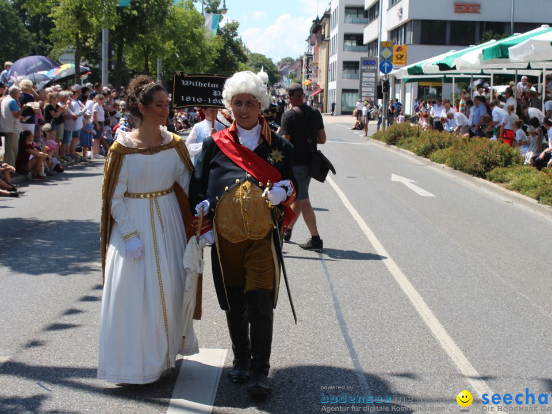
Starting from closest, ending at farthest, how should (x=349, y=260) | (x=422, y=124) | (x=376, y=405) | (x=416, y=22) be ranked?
(x=376, y=405), (x=349, y=260), (x=422, y=124), (x=416, y=22)

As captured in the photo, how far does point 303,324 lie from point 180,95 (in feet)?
8.15

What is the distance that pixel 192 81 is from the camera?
6.50 m

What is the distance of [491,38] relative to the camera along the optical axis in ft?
149

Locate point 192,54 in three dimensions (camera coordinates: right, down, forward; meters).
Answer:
(-5.78, -10.58, 48.72)

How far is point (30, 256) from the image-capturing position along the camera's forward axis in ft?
26.3

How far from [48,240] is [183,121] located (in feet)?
92.8

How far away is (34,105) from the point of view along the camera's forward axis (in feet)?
48.7

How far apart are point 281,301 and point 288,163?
228 centimetres

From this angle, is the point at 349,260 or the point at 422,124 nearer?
the point at 349,260

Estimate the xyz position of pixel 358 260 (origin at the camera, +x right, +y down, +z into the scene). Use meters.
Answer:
(0.94, 0.61, 7.99)

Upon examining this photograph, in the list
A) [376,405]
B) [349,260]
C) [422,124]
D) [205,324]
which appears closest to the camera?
[376,405]

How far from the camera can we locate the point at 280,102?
17390 millimetres

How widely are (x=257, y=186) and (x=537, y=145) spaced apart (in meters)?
14.0

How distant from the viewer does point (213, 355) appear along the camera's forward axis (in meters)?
4.93

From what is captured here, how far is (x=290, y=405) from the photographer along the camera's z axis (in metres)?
4.12

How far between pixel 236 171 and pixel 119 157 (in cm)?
71

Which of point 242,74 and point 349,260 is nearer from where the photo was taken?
point 242,74

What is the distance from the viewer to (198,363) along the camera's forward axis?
4.78m

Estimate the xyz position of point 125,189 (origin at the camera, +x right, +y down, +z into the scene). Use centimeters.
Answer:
(-92, -11, 426)

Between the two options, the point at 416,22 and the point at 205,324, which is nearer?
the point at 205,324

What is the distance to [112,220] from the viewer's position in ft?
14.3

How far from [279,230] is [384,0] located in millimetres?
60381
